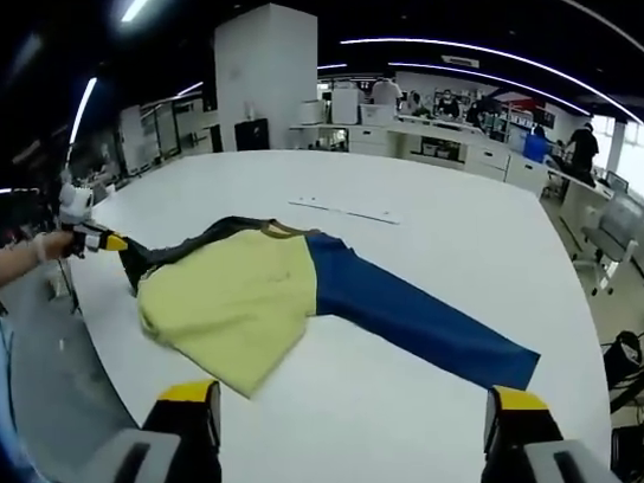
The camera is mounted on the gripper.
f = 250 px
Operator: The point at <352, 176> is how far from the camera?
Robot: 0.809 m
Operator: The point at <323, 373> is how far from the camera?
Robot: 0.252 m
Operator: The point at <477, 96> is how far from the camera?
Robot: 4.181 m
